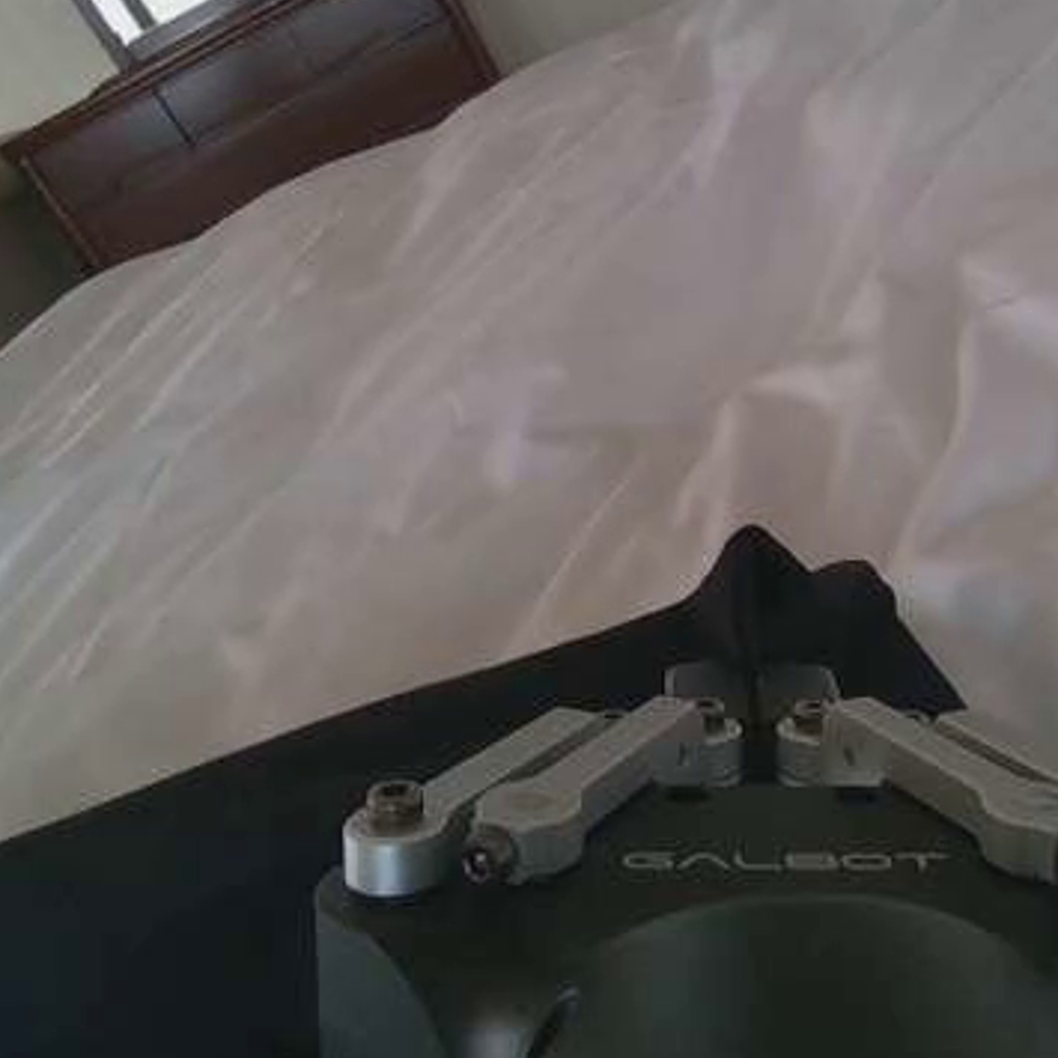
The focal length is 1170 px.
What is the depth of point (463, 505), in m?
0.45
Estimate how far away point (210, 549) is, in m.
0.51
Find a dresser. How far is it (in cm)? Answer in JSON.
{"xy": [359, 52], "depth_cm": 283.8}
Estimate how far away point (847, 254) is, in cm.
49.9
